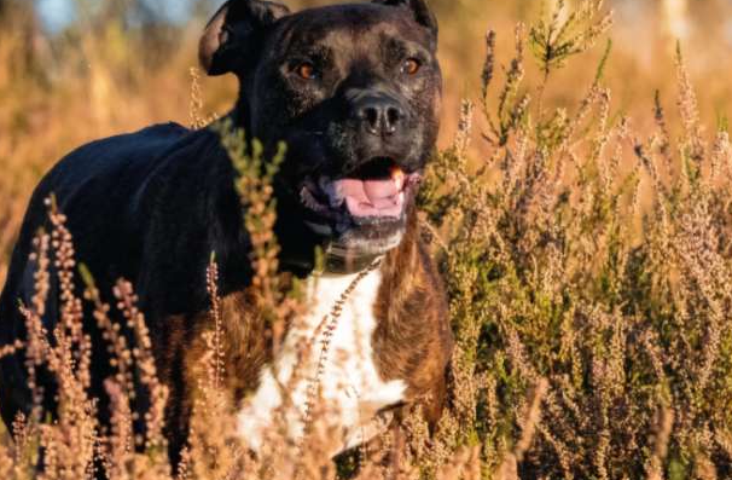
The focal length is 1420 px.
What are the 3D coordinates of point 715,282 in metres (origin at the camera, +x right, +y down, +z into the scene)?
(0.92, 0.11, 3.79)

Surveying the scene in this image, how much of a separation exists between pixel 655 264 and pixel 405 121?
1017 mm

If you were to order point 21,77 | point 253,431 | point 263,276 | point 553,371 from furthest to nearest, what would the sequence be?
1. point 21,77
2. point 553,371
3. point 253,431
4. point 263,276

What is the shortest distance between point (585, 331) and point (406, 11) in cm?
107

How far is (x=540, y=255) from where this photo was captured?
171 inches

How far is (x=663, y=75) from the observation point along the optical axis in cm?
1264

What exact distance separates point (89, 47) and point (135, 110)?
0.75 metres

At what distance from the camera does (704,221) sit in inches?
146

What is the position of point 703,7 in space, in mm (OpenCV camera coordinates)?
(3786, -2601, 15969)

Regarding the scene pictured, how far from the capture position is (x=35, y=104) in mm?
11494

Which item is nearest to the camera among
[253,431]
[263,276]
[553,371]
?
[263,276]

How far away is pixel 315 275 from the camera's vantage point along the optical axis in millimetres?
2865

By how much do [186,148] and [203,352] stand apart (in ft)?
2.71

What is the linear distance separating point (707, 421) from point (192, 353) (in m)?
1.32

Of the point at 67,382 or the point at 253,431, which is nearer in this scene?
the point at 67,382

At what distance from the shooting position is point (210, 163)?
3809 millimetres

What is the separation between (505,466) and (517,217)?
1917 millimetres

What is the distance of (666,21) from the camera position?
1525 cm

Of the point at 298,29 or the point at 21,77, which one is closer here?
the point at 298,29

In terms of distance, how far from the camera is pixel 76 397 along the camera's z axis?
2.80 metres

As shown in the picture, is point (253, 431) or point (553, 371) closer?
point (253, 431)

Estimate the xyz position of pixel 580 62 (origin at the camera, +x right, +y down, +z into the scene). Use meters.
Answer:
(1.80, -1.49, 11.95)

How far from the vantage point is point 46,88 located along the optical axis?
510 inches
